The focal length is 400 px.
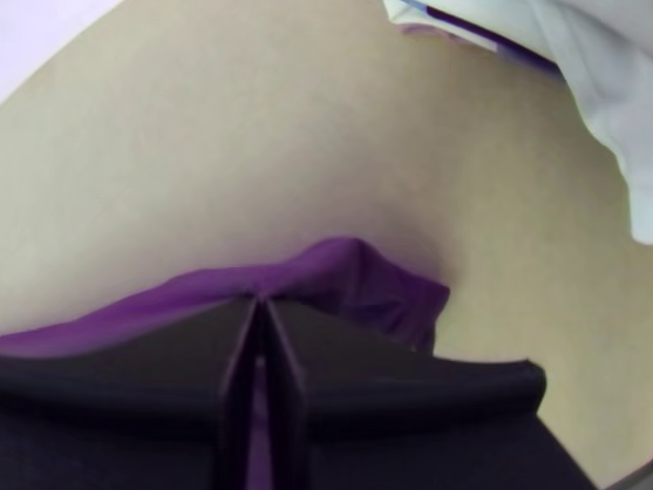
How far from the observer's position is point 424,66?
0.645ft

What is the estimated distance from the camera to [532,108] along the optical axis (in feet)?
0.605

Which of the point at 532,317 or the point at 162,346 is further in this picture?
the point at 532,317

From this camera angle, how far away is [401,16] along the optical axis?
0.589 ft

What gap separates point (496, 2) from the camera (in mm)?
117

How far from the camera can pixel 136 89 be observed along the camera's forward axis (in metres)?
0.245

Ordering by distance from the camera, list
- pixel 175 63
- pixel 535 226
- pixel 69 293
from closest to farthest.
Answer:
pixel 535 226 < pixel 175 63 < pixel 69 293

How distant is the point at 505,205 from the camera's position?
195 mm

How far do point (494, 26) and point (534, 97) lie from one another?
0.072m

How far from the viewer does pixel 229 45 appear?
0.733 feet

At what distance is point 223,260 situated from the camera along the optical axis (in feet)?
0.789

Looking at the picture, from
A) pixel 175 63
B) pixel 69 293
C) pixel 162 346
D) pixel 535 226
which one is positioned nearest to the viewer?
pixel 162 346

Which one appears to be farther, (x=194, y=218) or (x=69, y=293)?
(x=69, y=293)

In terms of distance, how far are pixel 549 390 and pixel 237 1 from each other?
304 mm

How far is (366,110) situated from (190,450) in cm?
19.8

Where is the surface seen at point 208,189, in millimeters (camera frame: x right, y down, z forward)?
(-72, -34, 238)

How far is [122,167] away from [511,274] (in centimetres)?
25.8

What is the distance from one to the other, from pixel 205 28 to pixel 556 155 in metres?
0.225

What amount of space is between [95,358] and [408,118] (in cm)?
19.1

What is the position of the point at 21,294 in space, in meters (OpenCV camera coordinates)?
(-0.289, 0.058, 0.306)

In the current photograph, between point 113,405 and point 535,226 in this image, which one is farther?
point 535,226

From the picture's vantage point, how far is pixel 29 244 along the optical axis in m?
0.294

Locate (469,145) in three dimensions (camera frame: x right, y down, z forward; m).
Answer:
(0.076, -0.049, 0.197)
